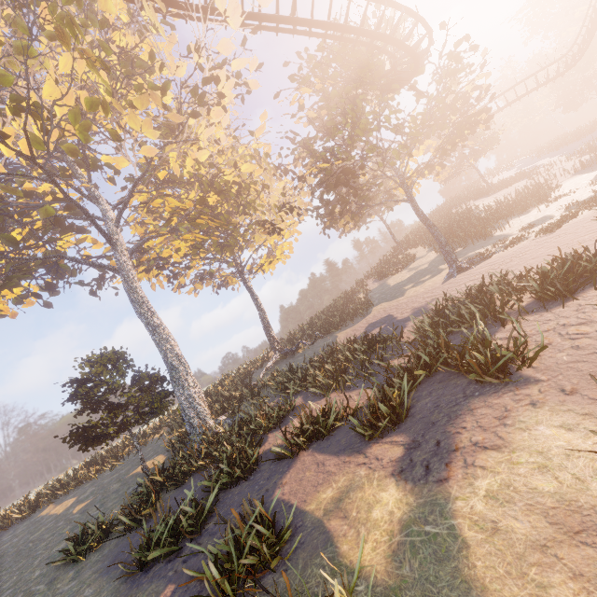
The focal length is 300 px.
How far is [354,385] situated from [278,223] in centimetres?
1664

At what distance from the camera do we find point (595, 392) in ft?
19.0

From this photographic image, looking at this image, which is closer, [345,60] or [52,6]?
[52,6]

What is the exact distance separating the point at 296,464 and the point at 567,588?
21.4 ft

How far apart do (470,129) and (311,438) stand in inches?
975

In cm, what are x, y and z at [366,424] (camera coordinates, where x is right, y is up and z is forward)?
(184, -343, 810)

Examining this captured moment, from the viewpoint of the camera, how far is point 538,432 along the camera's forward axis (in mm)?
5508

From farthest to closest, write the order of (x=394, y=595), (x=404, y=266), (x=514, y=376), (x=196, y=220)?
(x=404, y=266)
(x=196, y=220)
(x=514, y=376)
(x=394, y=595)

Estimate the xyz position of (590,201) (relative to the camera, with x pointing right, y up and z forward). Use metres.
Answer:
(18.71, 6.26, 19.16)

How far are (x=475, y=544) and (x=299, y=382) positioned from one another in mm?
11345

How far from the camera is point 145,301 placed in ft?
55.6

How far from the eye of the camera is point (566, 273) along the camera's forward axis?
10.3 metres

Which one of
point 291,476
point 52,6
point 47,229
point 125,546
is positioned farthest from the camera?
point 47,229

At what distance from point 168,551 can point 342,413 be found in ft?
19.4

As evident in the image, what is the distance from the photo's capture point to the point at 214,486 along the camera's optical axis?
31.2ft

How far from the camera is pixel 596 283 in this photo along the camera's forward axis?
31.1 ft

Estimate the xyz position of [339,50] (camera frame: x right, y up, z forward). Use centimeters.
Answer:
(248, 1513, 1823)

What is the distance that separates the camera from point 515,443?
5508mm

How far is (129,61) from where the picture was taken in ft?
67.7

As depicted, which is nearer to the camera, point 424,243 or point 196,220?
point 196,220

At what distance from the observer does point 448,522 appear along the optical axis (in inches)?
185

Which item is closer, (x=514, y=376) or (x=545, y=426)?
(x=545, y=426)

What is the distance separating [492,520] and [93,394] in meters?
15.5
